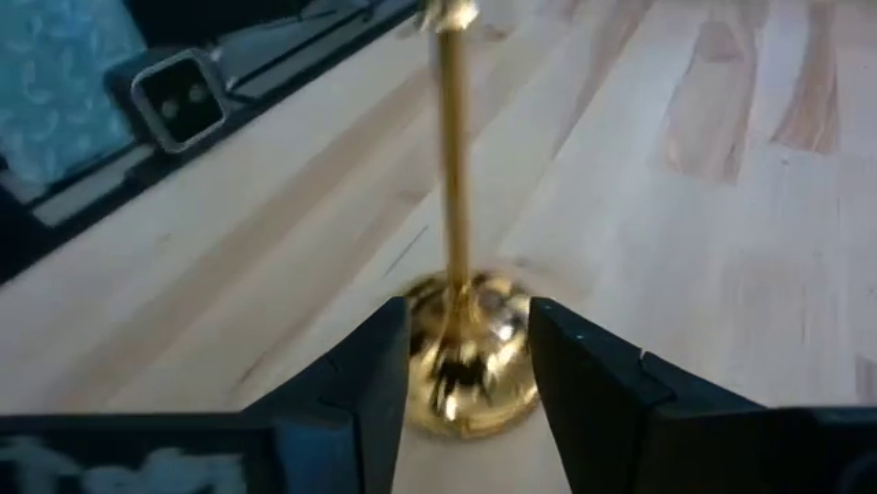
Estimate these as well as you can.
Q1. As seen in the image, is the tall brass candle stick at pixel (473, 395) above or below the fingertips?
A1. Below.

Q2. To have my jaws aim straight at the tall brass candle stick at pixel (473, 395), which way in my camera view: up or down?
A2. Down.

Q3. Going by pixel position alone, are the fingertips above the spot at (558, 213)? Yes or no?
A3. No.

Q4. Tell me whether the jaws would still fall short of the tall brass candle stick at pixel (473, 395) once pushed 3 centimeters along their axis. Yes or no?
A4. No.

